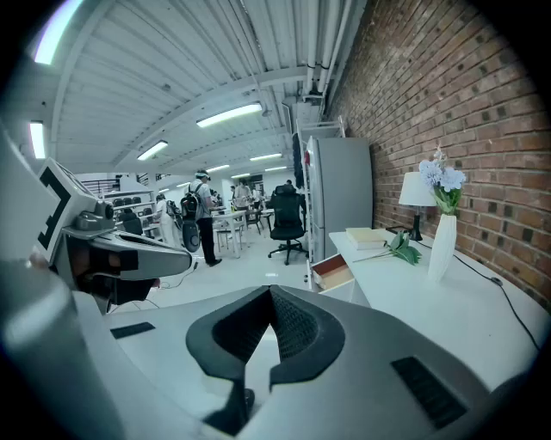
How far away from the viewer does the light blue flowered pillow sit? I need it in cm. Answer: I can't find the light blue flowered pillow in this picture.
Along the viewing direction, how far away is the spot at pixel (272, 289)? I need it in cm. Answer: 10.1 centimeters.
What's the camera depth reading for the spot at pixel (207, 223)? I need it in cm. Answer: 198.2 centimeters.
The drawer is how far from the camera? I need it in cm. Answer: 81.3 centimeters.
